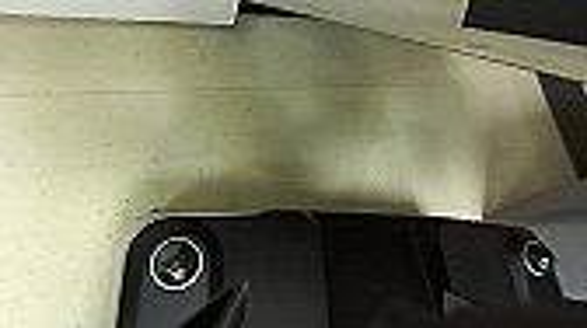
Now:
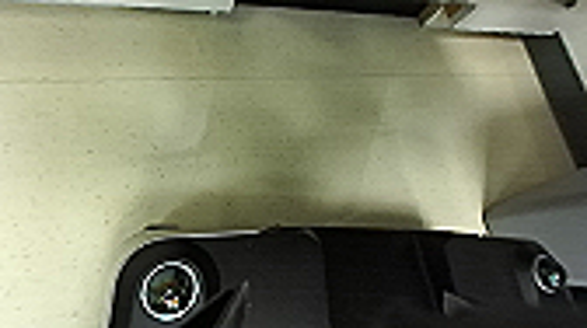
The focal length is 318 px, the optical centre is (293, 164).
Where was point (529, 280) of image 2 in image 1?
[519, 264]
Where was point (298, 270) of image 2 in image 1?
[297, 250]
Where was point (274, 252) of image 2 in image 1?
[274, 233]
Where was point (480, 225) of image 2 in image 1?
[476, 215]
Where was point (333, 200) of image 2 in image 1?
[332, 189]
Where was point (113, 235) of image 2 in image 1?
[119, 219]
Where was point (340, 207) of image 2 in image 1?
[339, 196]
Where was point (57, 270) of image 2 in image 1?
[65, 251]
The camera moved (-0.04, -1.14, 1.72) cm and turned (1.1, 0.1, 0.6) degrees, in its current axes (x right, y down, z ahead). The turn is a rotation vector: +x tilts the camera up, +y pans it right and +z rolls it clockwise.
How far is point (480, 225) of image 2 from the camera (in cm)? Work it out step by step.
Match in image 1: (476, 215)
Lens distortion: small
Corrected for the turn = (476, 215) rotated by (-1.1, -0.1, -0.6) degrees = (476, 219)
Parallax in y = 219 - 225 = -6 px, too small to triangulate
Depth ≈ 88.6 cm
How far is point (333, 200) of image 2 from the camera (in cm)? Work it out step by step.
Match in image 1: (332, 189)
Lens distortion: small
Corrected for the turn = (332, 189) rotated by (-1.1, -0.1, -0.6) degrees = (332, 195)
Parallax in y = 195 - 200 = -5 px, too small to triangulate
Depth ≈ 75.5 cm
